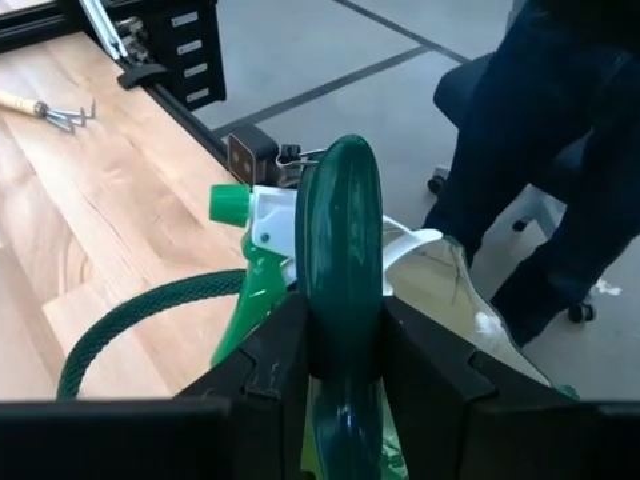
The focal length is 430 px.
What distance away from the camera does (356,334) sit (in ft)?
0.322

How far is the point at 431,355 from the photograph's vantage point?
0.073m

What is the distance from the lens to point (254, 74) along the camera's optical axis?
86.35 inches

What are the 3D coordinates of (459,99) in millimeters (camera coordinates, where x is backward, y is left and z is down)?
(-1051, -335, -339)

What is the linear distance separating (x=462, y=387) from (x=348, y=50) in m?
2.564

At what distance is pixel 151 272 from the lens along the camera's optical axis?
346 mm

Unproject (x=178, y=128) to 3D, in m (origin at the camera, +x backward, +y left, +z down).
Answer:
(-0.471, 0.157, -0.123)

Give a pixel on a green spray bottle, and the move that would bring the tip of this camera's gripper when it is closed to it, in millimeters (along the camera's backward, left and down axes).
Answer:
[336,267], offset (12, 3, -14)

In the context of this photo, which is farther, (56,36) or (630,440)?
(56,36)

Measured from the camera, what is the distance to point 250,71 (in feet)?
7.225

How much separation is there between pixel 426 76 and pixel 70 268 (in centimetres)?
219.9

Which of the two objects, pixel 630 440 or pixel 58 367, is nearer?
pixel 630 440

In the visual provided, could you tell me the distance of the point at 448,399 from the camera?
0.064 metres

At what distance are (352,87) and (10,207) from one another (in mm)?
1947

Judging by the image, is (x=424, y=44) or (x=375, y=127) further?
(x=424, y=44)

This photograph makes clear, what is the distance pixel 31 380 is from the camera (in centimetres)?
28.5

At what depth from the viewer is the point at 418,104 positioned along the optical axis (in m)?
2.059

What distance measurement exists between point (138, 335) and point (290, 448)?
0.272 metres
